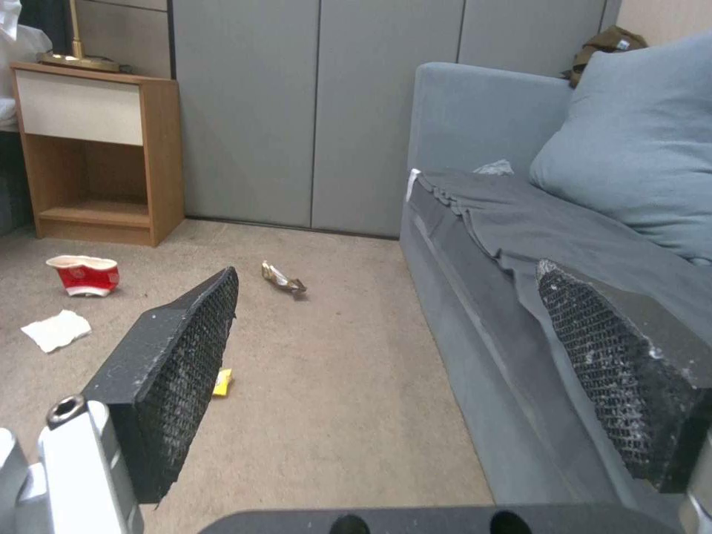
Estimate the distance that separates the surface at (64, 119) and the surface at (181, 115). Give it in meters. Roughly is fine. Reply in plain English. The surface at (181, 115) lies at a distance from the surface at (64, 119) of about 0.4 m.
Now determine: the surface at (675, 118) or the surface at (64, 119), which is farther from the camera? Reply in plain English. In terms of distance to the camera, between the surface at (675, 118) and the surface at (64, 119) the larger belongs to the surface at (64, 119).
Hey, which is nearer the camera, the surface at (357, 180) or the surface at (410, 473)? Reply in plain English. In the comparison between the surface at (357, 180) and the surface at (410, 473), the closer to the camera is the surface at (410, 473).
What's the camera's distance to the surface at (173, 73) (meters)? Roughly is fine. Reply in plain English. The surface at (173, 73) is at a depth of 1.4 m.
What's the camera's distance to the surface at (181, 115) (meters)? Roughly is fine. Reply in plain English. The surface at (181, 115) has a depth from the camera of 1.4 m.
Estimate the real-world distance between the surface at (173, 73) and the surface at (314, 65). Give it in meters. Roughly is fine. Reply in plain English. A string stretched from the surface at (173, 73) to the surface at (314, 65) would measure 0.6 m.
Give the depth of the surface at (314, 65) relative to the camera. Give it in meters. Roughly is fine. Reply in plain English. The distance from the camera to the surface at (314, 65) is 1.4 m.
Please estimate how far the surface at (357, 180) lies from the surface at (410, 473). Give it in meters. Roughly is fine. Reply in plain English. A string stretched from the surface at (357, 180) to the surface at (410, 473) would measure 1.1 m.
